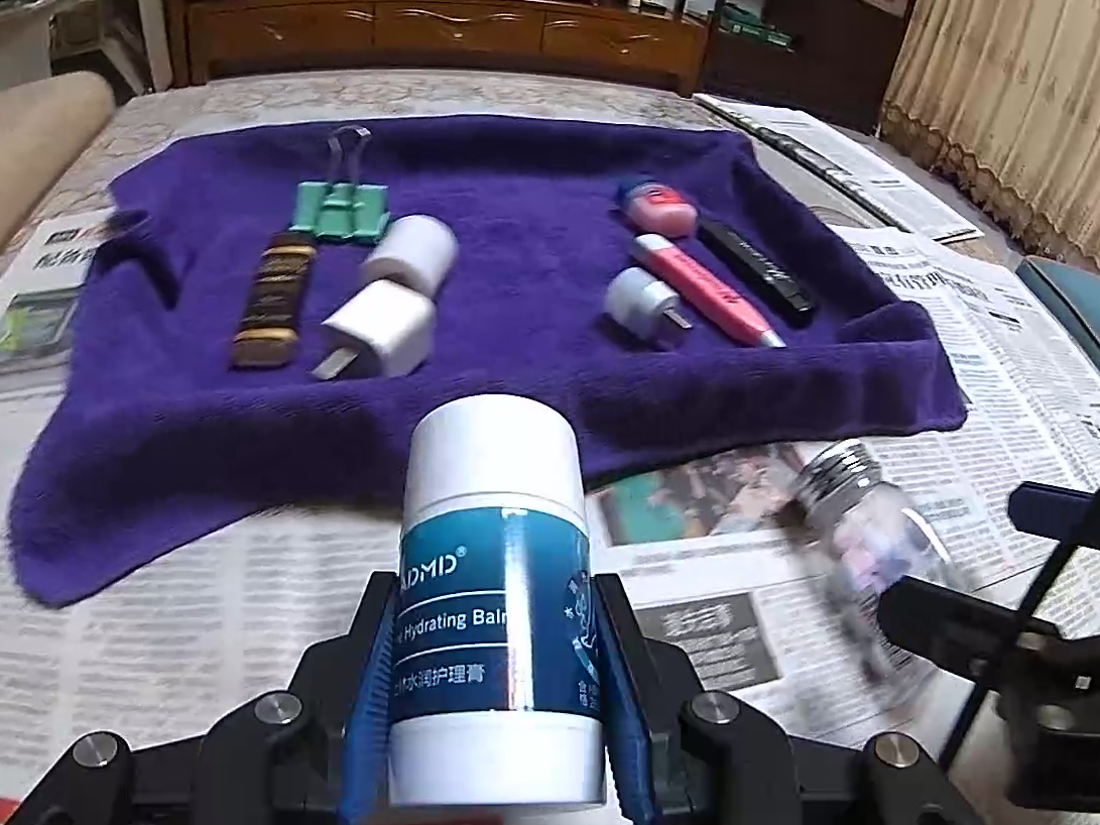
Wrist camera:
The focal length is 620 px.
Drag the white charger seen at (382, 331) horizontally toward the nearest side edge of the frame. Which of its sides is at the back, left or right?
Right

If the image centre were the origin and the x-axis pointed left, would the white charger's x value be negative or positive?
Positive

